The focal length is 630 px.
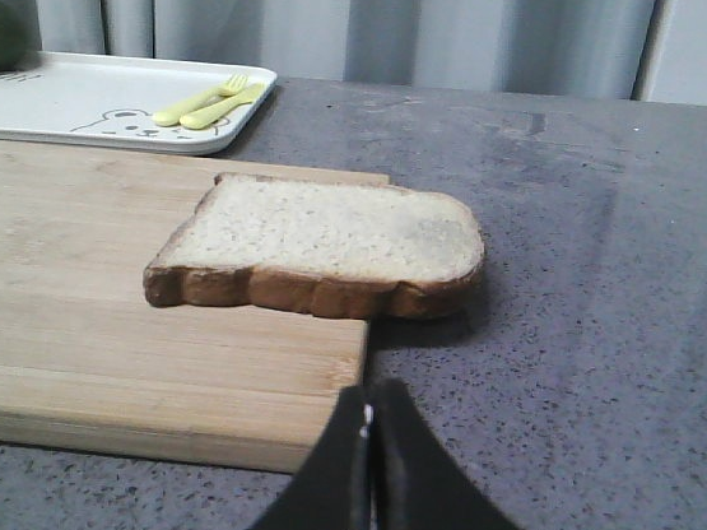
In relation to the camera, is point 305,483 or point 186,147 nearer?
point 305,483

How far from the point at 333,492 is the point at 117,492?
0.141 m

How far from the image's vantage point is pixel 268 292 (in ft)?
0.831

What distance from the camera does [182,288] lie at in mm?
253

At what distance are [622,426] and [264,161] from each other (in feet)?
1.031

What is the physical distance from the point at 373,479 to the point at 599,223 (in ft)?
1.119

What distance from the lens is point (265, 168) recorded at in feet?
1.309

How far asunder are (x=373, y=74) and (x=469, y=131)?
0.224 m

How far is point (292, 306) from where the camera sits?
25.4cm

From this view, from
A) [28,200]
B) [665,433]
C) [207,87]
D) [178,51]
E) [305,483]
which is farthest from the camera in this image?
[178,51]

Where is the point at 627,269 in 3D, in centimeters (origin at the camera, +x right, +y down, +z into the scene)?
(14.8, 0.2, 33.7)

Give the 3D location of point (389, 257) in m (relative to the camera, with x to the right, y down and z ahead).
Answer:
(0.015, -0.003, 0.266)

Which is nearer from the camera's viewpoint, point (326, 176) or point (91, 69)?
point (326, 176)

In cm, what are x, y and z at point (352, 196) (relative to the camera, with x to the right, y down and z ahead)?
(-0.1, -3.5, 32.3)

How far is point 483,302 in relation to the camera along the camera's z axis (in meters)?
0.299

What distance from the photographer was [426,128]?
561mm

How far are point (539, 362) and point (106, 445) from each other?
0.166m

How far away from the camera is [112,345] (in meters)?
0.230

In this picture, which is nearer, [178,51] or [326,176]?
[326,176]

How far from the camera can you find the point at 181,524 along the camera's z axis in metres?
0.184

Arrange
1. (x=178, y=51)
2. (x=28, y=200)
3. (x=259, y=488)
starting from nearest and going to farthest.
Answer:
(x=259, y=488), (x=28, y=200), (x=178, y=51)

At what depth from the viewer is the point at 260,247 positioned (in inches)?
10.58

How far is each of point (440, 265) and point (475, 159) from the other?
0.247 m
